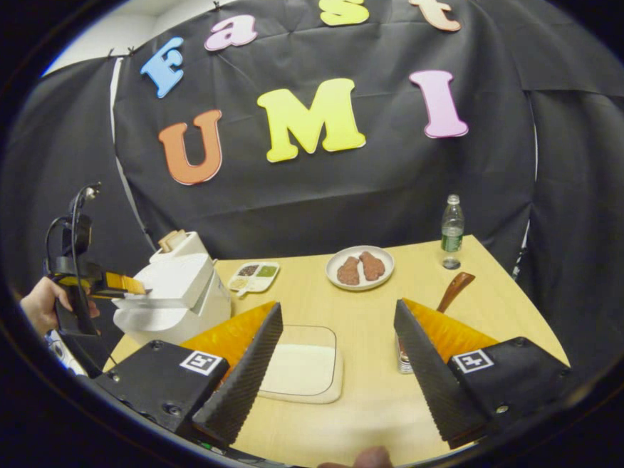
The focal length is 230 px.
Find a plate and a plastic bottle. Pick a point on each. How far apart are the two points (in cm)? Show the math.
Plate: pixel (351, 251), depth: about 75.7 cm
Plastic bottle: pixel (452, 217), depth: about 55.7 cm
Offset in the image plane: about 29.2 cm
Depth offset = 75.7 - 55.7 = 20.0 cm
Total distance = sqrt(offset in the image plane^2 + depth offset^2) = sqrt(29.2^2 + 20.0^2) = 35.4 cm
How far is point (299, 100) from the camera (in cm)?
74.3
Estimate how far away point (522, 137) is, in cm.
68.6
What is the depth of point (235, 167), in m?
0.81
